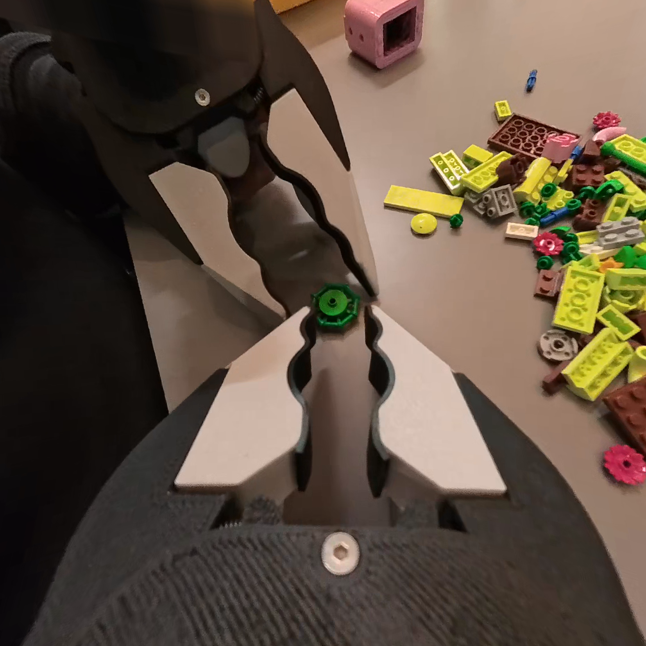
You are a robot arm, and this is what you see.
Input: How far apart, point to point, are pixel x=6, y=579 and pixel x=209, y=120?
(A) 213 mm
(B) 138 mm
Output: (A)
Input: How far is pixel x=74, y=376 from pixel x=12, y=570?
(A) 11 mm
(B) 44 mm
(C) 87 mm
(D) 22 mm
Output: (C)
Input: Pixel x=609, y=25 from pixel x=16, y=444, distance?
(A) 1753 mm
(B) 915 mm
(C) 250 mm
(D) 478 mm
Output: (D)
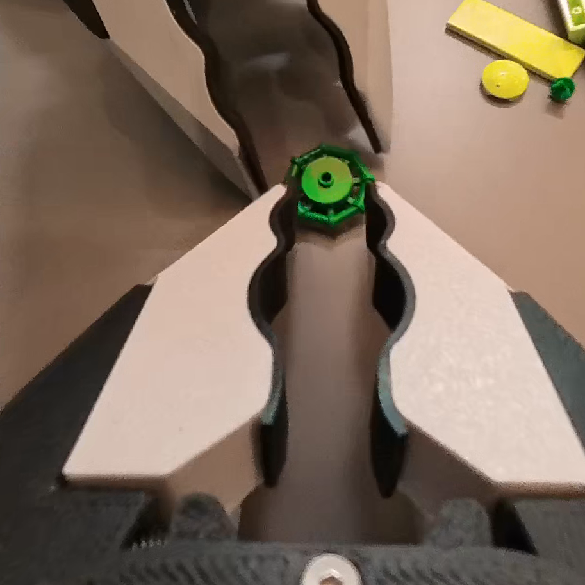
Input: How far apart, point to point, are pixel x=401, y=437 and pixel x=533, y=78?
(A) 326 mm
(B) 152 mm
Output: (B)
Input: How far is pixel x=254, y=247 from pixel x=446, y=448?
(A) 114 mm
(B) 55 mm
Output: (B)
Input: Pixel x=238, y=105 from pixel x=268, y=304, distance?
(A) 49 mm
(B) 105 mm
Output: (B)
